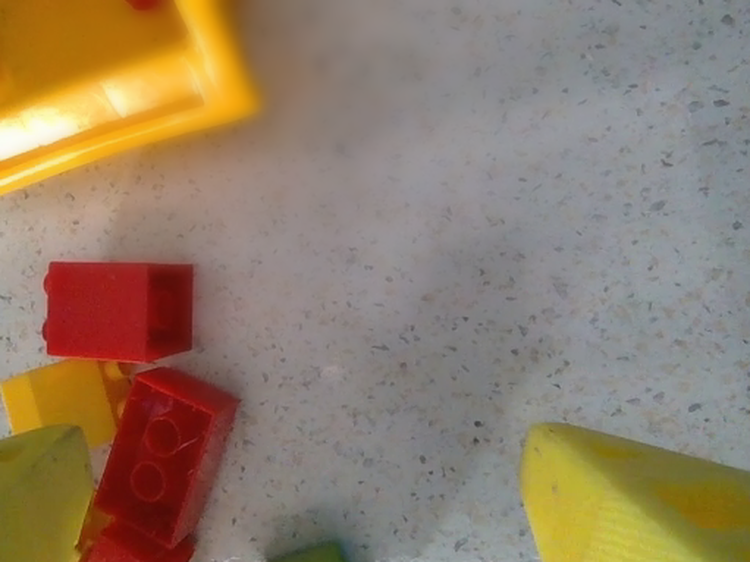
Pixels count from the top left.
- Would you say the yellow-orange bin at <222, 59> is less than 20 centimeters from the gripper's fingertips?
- Yes.
